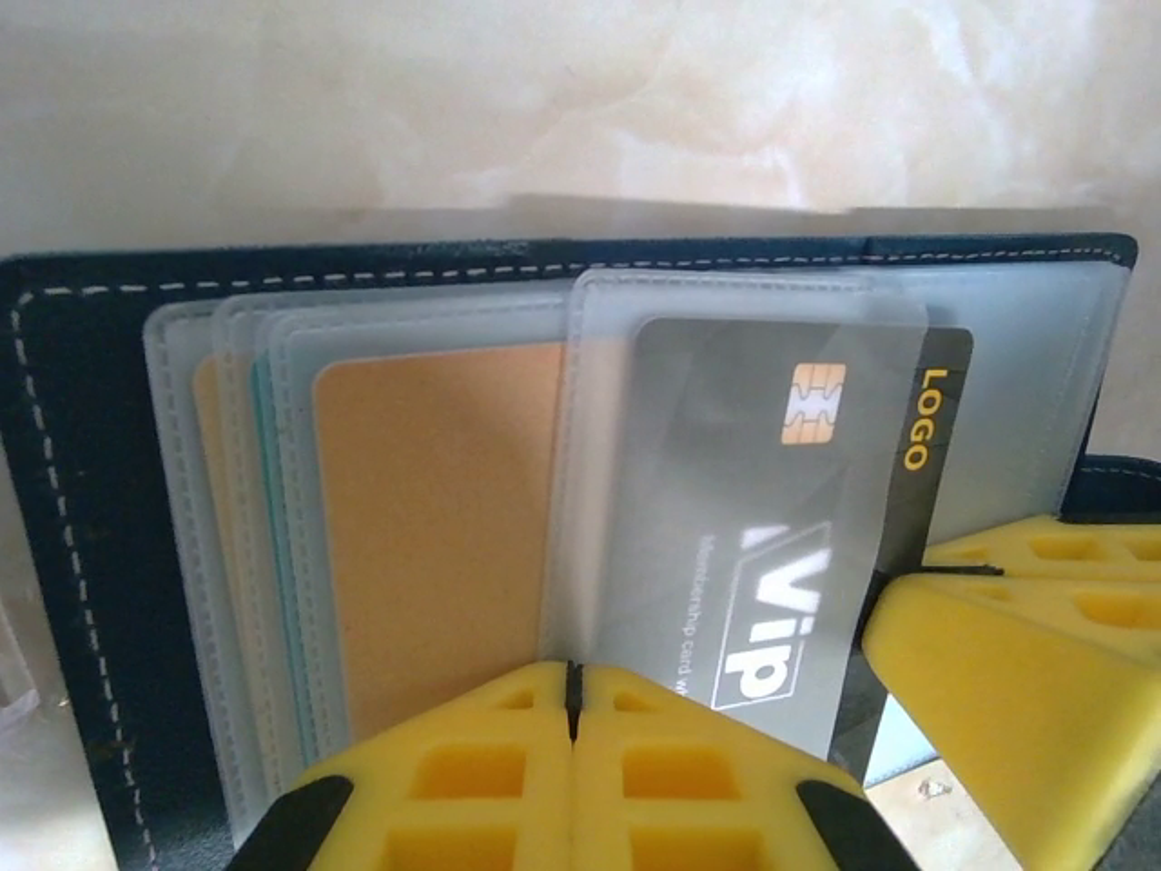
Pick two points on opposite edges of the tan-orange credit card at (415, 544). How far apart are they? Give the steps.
Actual span ≈ 2.5 cm
Edges: (331, 552), (546, 532)
Apparent span = √((546 - 331)² + (552 - 532)²) = 216 px
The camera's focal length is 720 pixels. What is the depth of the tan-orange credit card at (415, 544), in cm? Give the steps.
Depth = focal length × actual span / apparent span = 720 × 2.5 / 216 = 8.3 cm
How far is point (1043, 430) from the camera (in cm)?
11.8
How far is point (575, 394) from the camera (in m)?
0.083
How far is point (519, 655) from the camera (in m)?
0.093
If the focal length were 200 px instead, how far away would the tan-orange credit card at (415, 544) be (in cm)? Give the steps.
Depth = focal length × actual span / apparent span = 200 × 2.5 / 216 = 2.3 cm
